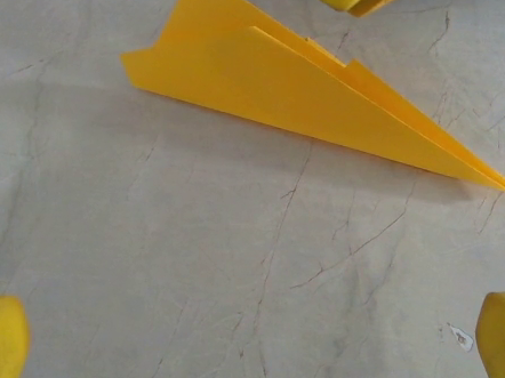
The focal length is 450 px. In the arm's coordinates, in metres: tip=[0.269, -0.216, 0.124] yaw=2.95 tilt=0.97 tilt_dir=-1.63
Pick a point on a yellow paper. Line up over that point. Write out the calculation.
Yellow paper: pixel (222, 57)
Spot straight below the gripper: (299, 357)
Gap right in the picture ~ -0.025 m
Gap up in the picture ~ 0.130 m
Picture right, in the arm's axes = (cos(yaw), sin(yaw)) = (cos(2.95), sin(2.95)) = (-0.982, 0.190)
Picture up, in the arm's axes = (-sin(yaw), cos(yaw)) = (-0.190, -0.982)
Move = gap right * picture right + gap up * picture up = -0.025 * (-0.982, 0.190) + 0.130 * (-0.190, -0.982) = (0.000, -0.132) m
Goal = tip + move = (0.269, -0.216) + (0.000, -0.132) = (0.269, -0.348) m
Distance to move = sqrt(0.000**2 + (-0.132)**2) = 0.132 m
Lined up before moving (within 0.02 m)? 0.132 >= 0.02, so no
